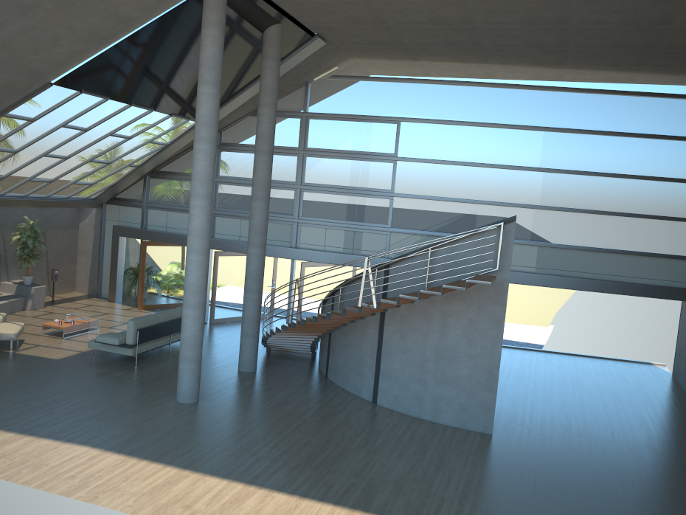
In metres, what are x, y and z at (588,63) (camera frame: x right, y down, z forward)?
(5.48, -4.33, 14.61)

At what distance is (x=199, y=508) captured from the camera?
7.52 meters

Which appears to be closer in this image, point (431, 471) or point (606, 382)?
point (431, 471)

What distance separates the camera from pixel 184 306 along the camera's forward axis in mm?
10978

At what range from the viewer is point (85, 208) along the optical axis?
20.2 metres

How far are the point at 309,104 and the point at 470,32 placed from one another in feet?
17.0

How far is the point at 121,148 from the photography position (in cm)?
1593

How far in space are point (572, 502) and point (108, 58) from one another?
10.1 meters

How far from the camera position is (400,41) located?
1405cm

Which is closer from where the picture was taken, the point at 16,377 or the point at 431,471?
the point at 431,471

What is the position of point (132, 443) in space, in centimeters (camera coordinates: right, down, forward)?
(-295, 261, 918)

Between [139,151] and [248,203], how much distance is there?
10.0ft

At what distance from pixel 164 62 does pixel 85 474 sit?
767cm

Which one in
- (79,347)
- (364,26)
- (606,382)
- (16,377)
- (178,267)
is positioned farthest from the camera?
(178,267)

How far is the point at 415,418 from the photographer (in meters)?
11.3

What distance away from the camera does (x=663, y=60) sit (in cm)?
1370

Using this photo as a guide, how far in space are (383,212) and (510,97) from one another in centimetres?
411

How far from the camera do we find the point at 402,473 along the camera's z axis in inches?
355

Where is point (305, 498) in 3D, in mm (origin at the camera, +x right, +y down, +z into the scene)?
(-464, 2940, 8012)

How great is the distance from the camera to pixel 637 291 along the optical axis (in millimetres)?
15336

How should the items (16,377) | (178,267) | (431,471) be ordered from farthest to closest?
(178,267), (16,377), (431,471)

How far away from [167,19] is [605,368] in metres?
12.9
